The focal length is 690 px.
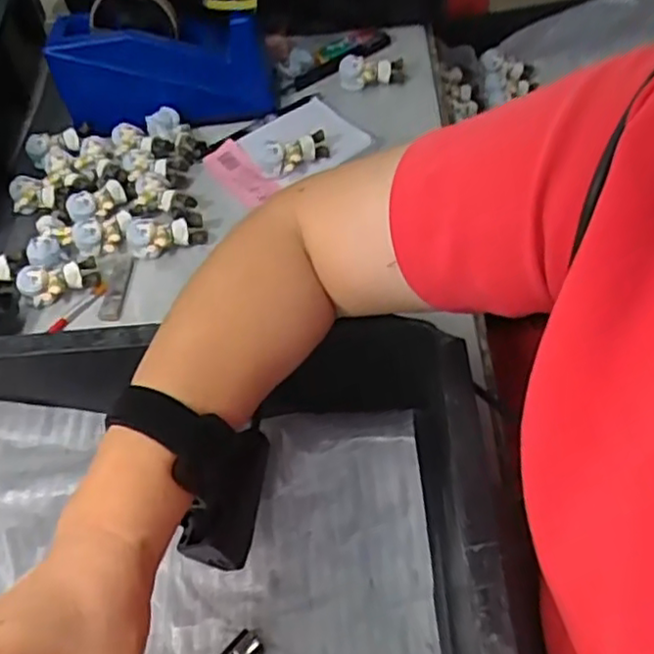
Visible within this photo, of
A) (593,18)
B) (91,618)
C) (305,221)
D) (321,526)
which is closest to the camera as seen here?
(91,618)

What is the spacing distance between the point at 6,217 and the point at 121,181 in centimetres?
10.9

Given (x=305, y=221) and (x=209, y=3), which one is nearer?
(x=305, y=221)

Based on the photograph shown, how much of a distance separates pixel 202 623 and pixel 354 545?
0.100 metres

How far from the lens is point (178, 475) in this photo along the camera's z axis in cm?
31.2

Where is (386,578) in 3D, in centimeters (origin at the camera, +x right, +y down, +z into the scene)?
(3.4, 14.4, 39.3)

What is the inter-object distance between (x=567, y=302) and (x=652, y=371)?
3.8cm

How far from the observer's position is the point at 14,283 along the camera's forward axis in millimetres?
574

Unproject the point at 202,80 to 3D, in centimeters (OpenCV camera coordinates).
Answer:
(-11.4, -22.5, 62.6)

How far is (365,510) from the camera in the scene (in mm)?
398

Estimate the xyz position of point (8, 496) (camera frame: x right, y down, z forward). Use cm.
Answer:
(-19.4, 10.4, 41.8)

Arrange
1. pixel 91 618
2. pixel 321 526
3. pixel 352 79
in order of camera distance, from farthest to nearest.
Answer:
pixel 352 79 → pixel 321 526 → pixel 91 618

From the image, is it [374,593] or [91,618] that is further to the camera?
[374,593]

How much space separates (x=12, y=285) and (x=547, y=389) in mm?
471

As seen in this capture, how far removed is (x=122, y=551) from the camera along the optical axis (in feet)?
0.919

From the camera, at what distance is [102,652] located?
9.61 inches

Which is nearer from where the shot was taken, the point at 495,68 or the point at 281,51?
the point at 281,51

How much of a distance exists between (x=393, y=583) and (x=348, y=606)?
29 millimetres

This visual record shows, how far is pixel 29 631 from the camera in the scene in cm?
23.7

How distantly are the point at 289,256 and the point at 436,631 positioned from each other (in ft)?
0.719

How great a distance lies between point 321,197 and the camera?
1.204 feet

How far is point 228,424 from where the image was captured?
1.115 ft

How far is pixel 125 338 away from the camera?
0.427 m
